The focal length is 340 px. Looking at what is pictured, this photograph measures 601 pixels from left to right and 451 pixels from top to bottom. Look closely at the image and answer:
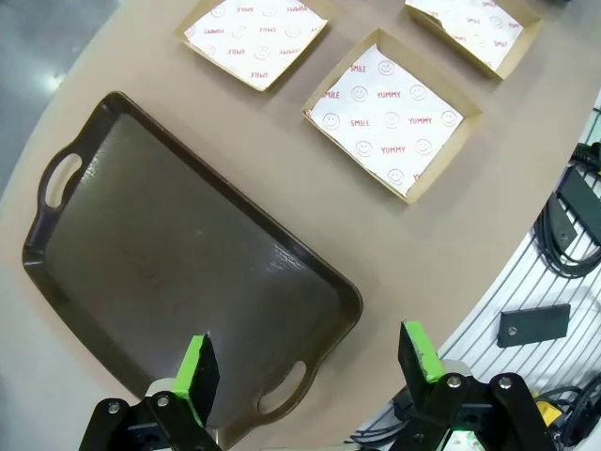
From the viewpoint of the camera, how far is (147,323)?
1.232 feet

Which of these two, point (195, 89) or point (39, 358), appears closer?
point (195, 89)

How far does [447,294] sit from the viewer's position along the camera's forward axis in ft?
1.13

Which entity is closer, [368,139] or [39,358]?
[368,139]

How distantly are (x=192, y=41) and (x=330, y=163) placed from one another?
0.744 ft

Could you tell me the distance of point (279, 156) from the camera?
1.166 ft

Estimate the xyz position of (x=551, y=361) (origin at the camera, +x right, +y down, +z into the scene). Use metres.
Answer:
(0.460, 0.239, 0.464)

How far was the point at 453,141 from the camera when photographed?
0.33 m

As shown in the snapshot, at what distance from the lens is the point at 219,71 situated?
14.11 inches

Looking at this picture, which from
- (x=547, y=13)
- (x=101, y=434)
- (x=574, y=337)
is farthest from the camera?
(x=574, y=337)

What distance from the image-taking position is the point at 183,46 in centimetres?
36.1

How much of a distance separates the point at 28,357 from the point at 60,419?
119mm

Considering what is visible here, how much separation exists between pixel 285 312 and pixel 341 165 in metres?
0.17

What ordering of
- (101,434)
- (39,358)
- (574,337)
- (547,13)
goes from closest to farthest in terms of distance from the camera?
1. (101,434)
2. (547,13)
3. (39,358)
4. (574,337)

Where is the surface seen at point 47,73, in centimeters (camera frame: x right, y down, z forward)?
(-39.5, -24.4, 38.5)

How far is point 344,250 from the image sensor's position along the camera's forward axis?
0.35 meters

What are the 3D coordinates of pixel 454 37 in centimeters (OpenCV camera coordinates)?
(18.1, -22.4, 32.2)

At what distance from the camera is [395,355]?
0.35 m

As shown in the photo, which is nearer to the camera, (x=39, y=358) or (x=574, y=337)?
(x=39, y=358)

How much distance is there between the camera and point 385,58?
34.1 centimetres

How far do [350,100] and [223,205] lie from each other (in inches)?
6.97

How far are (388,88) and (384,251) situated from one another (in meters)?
0.18

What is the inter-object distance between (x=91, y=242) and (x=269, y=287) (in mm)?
239
